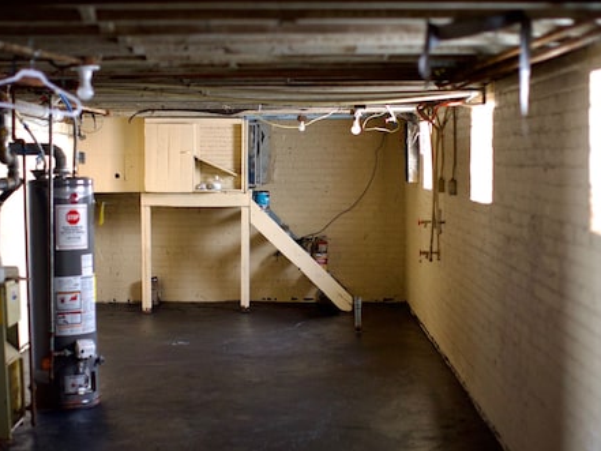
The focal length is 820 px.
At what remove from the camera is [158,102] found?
24.6ft

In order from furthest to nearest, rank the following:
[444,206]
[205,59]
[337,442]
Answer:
[444,206] > [337,442] > [205,59]

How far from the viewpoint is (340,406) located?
6032mm

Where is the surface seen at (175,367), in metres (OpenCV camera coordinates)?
(-1.10, 1.24, 7.17)

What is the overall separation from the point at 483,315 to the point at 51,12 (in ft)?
12.2

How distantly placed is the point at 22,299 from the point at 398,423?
392 centimetres

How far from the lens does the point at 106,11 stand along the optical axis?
10.4 feet

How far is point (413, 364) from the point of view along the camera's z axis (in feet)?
23.9

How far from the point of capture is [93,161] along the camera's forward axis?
9.45 meters

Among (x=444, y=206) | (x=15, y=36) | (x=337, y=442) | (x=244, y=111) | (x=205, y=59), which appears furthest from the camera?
(x=244, y=111)

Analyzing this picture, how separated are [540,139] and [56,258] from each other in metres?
3.49

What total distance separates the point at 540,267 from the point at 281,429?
2.12m

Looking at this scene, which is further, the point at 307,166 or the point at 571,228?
the point at 307,166

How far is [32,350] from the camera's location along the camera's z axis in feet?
17.5

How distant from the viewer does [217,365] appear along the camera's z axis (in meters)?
7.23

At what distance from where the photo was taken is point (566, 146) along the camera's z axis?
13.1 ft

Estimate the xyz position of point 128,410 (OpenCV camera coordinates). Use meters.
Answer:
(-1.24, 1.34, 5.92)

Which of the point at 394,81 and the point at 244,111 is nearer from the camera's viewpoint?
the point at 394,81

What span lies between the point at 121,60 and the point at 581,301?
8.67 feet

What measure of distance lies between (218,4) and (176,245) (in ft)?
24.9

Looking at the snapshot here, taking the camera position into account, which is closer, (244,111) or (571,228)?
(571,228)

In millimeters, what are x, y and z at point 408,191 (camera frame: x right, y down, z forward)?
(1321, -419, 10134)

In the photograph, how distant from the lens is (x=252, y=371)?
705cm
